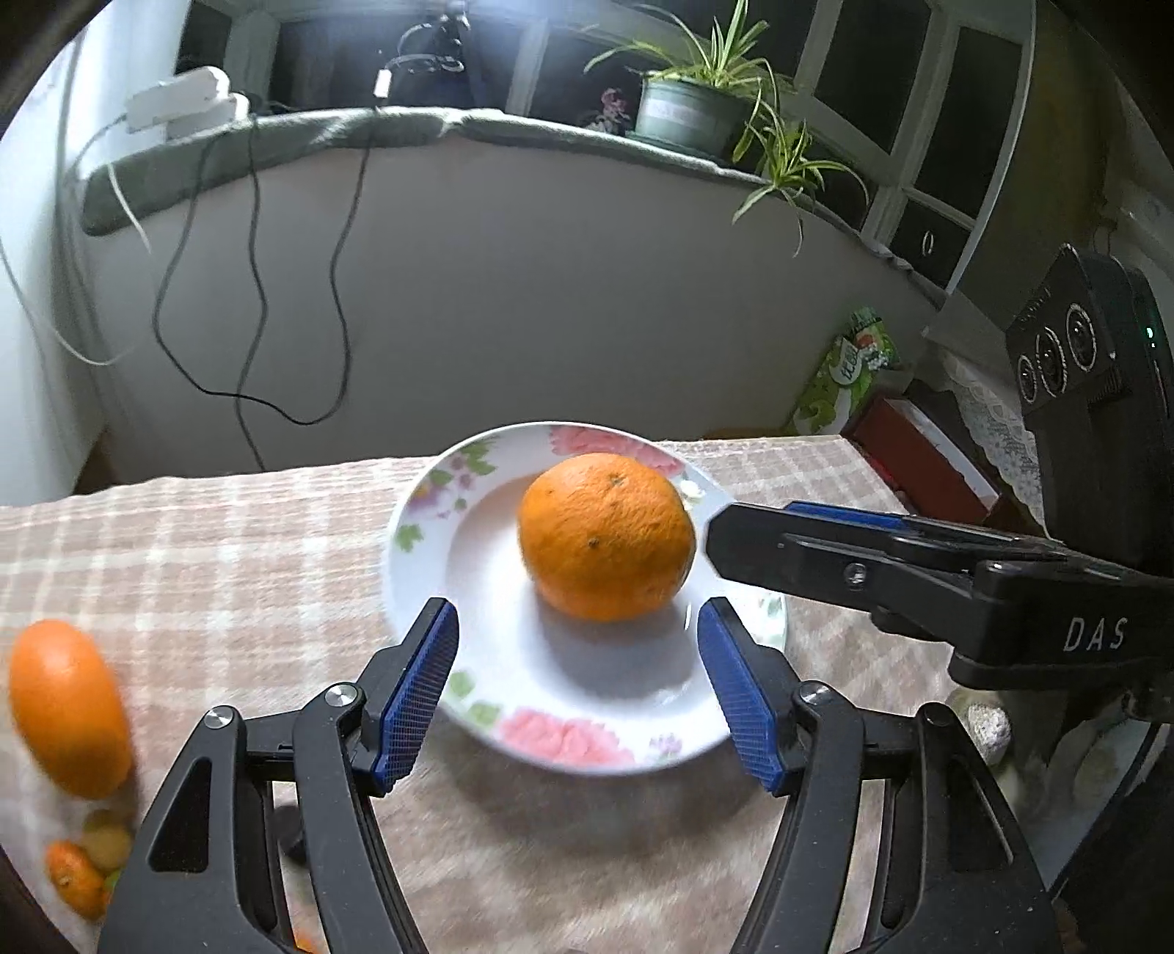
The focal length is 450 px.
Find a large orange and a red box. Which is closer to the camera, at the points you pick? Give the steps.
Large orange: at (606, 536), depth: about 16.1 cm
Red box: at (918, 456), depth: about 64.5 cm
Depths: 16.1 < 64.5
Closer: large orange
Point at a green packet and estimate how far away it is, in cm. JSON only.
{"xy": [844, 375], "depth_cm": 72.5}
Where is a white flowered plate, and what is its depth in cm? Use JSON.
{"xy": [470, 558], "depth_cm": 19.6}
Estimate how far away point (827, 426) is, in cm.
78.4
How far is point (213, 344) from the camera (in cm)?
35.0
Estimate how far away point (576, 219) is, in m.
0.439
